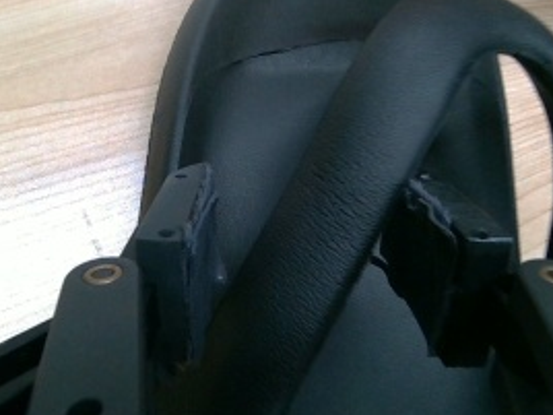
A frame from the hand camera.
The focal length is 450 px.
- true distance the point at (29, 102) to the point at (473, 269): 13.2 cm
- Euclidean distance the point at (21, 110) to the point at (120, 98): 3.0 cm
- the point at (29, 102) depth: 13.5 cm
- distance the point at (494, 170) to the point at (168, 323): 13.8 cm
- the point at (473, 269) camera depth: 7.5 cm
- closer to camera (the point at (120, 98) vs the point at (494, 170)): the point at (120, 98)
